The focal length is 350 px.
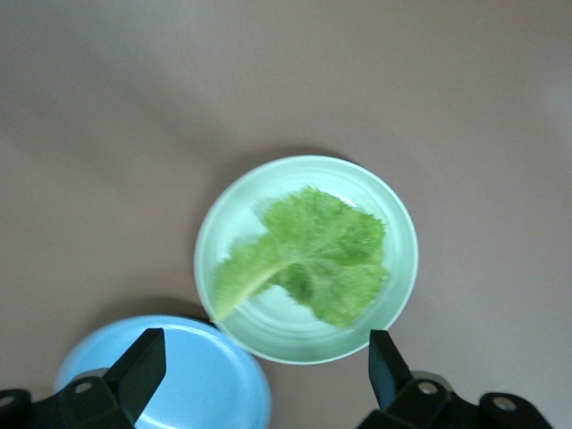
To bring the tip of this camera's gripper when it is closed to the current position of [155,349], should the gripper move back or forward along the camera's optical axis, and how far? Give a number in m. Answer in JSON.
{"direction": "back", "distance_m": 0.023}

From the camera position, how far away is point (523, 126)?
1.045 feet

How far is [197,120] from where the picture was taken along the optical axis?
29.8cm

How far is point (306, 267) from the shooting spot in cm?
31.4

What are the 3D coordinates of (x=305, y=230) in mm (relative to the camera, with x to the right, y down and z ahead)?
(15, 11, 313)

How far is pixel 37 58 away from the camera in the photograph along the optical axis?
0.277 m

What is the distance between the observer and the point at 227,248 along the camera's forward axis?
1.037 ft

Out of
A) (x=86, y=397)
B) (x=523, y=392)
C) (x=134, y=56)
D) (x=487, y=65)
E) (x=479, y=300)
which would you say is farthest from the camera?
(x=523, y=392)

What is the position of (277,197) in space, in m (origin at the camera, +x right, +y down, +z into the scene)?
(-0.010, -0.018, 0.311)

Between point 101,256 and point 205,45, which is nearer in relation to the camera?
point 205,45

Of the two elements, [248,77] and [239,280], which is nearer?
[248,77]

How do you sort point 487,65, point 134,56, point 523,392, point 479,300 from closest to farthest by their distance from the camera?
point 134,56, point 487,65, point 479,300, point 523,392

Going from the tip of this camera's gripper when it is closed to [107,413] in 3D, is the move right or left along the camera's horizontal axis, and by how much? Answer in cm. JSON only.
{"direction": "left", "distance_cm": 3.7}

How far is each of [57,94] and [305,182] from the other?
220 mm

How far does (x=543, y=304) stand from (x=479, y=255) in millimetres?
98

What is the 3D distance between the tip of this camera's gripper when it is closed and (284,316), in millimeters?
179

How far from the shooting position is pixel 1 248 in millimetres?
311

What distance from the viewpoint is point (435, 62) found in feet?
0.984

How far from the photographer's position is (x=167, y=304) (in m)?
0.335

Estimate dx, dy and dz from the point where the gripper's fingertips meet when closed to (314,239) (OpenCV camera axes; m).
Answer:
(0.033, -0.043, 0.148)

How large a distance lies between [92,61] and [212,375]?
30.7 centimetres

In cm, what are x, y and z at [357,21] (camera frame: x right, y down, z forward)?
(5.7, -16.5, 28.8)

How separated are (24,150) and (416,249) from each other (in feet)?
1.151

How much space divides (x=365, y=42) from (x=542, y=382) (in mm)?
412

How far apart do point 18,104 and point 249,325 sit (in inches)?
10.82

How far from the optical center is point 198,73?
28.9cm

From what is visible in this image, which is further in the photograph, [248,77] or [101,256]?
[101,256]
